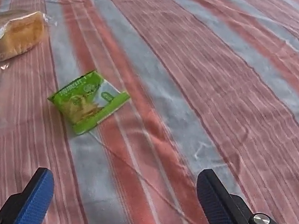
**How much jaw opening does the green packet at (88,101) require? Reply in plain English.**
Width-wise, the green packet at (88,101) comes in at 2.1 in.

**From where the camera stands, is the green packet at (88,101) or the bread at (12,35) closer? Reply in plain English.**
Between the green packet at (88,101) and the bread at (12,35), the lens is nearest to the green packet.

